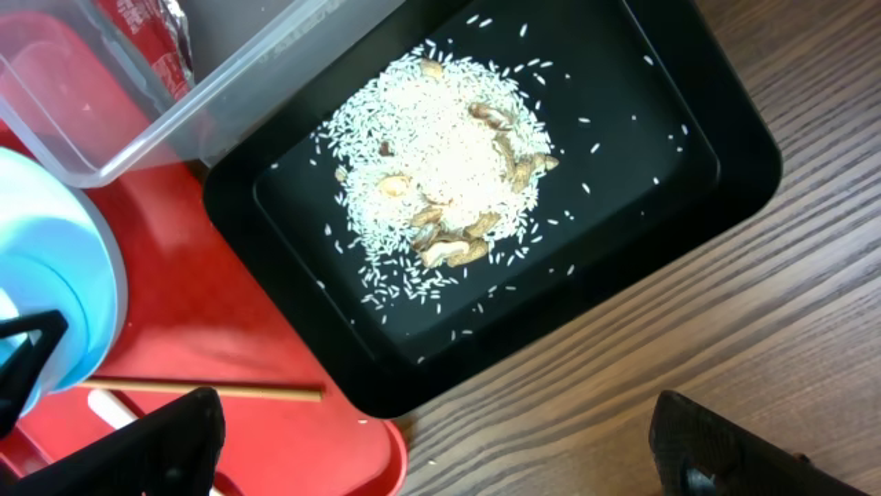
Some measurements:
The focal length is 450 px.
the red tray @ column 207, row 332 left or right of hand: Left.
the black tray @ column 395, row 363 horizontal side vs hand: Left.
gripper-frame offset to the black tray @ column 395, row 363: 0.029 meters to the left; 0.130 meters down; 0.176 meters forward.
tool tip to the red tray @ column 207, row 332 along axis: 0.196 meters.
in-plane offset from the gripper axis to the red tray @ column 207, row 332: 0.168 meters to the left; 0.120 meters down.
